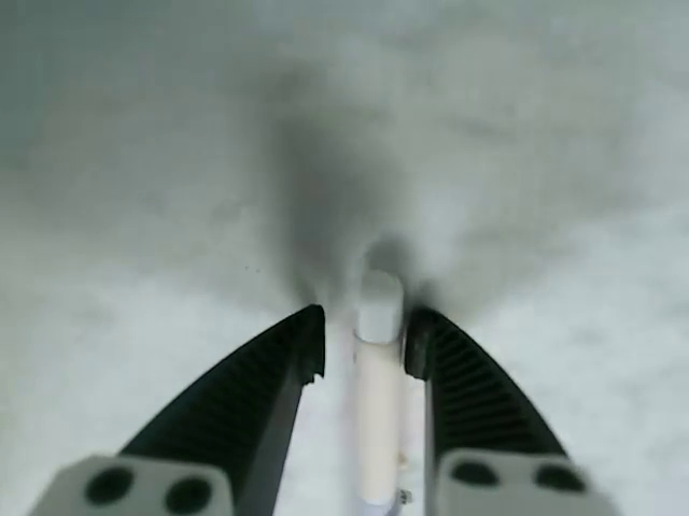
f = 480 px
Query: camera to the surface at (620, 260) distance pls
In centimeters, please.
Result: Roughly 13.3 centimeters.
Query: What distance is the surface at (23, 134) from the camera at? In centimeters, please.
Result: About 12.6 centimeters from the camera.
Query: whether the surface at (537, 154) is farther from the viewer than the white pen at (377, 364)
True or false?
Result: False.
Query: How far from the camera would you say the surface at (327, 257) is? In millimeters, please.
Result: Roughly 138 millimeters.
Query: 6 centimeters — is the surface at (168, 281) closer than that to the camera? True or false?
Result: False.
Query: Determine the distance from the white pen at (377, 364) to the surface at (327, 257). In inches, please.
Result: ~1.4 inches
